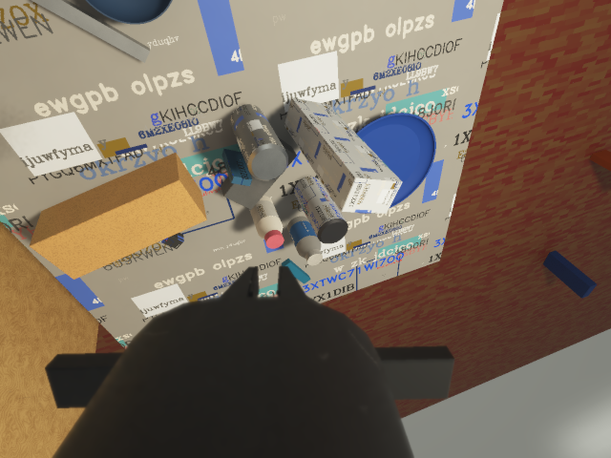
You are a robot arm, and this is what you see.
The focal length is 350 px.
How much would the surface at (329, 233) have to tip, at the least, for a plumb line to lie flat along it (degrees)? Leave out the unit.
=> 90
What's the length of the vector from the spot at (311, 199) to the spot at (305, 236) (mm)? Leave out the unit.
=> 89
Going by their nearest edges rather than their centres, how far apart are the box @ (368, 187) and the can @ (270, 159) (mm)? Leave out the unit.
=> 33
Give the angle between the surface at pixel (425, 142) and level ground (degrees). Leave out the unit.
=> 22
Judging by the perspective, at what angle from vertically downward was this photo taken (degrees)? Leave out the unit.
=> 45
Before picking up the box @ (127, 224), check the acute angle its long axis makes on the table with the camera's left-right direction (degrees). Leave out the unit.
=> 16
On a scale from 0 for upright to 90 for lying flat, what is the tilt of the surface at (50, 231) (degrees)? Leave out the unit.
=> 1
